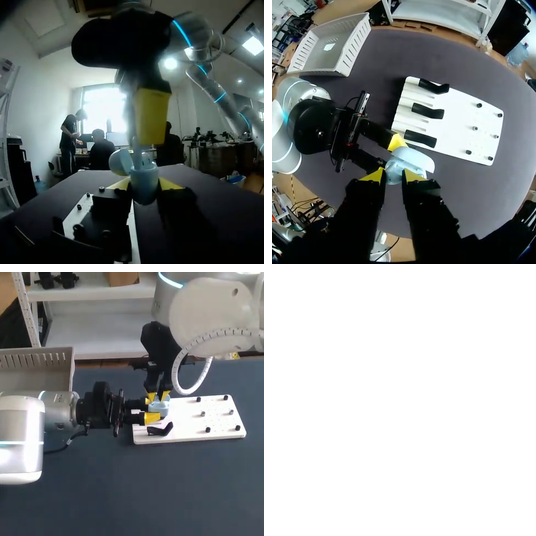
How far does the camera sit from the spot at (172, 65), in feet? ~7.1 feet.
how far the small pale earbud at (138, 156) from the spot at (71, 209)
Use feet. ~0.9 feet.
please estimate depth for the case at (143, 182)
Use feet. ~0.3 feet.
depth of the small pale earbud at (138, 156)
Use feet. ~0.3 feet.
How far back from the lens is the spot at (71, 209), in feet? ~0.7 feet.
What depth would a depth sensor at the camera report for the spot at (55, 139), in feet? ~6.8 feet.
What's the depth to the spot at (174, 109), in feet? ~9.8 feet.
